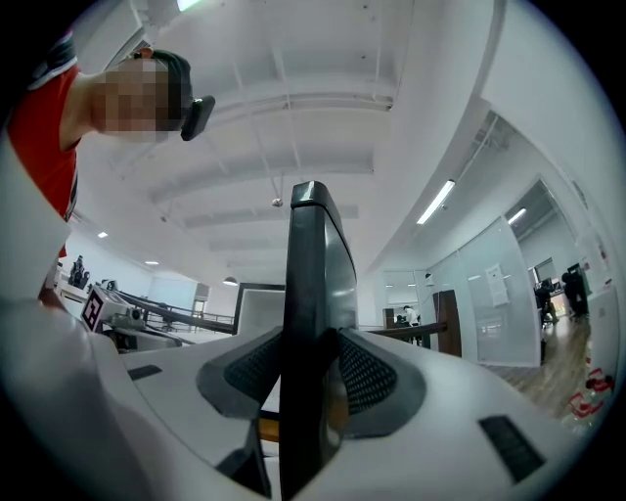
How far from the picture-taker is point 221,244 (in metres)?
5.279

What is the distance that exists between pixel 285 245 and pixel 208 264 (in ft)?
12.635

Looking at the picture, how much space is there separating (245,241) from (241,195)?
7.140 feet

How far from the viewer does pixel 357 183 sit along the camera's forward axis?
117.63 inches

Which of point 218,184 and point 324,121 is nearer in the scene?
point 324,121

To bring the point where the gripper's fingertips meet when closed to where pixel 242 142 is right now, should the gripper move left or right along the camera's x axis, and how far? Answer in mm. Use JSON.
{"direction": "left", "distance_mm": 1245}

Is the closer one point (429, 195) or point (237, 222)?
point (429, 195)

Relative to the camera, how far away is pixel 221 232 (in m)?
4.596

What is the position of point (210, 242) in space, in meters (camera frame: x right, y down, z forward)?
(-4.038, -0.450, 5.160)

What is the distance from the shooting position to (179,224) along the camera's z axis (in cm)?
406.2

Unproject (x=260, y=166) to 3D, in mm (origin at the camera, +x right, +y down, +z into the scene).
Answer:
(-1042, -1726, 2607)

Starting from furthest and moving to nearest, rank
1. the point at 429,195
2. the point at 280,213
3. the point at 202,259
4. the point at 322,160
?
the point at 202,259 > the point at 280,213 > the point at 322,160 > the point at 429,195

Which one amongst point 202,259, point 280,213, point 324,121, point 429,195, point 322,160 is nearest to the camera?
point 429,195

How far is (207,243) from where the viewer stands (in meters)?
5.233

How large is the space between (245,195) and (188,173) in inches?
56.31

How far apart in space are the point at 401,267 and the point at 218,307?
25.630ft

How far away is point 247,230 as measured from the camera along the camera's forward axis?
4555 mm

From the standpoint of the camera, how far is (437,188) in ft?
3.615

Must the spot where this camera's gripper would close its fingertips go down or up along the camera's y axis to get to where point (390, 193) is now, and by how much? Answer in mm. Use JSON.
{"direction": "up", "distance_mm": 908}

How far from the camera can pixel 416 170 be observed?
122.1 centimetres

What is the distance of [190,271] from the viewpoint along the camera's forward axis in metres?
5.622

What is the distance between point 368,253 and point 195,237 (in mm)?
5999

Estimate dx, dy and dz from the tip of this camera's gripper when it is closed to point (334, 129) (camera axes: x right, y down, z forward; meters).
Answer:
(0.344, -2.048, 1.853)

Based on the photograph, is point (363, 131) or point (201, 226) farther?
point (201, 226)

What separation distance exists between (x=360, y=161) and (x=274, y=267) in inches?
223.97

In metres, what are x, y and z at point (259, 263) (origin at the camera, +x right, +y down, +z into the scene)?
(-2.446, 0.467, 6.546)

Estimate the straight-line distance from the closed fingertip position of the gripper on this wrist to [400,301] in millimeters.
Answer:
5588
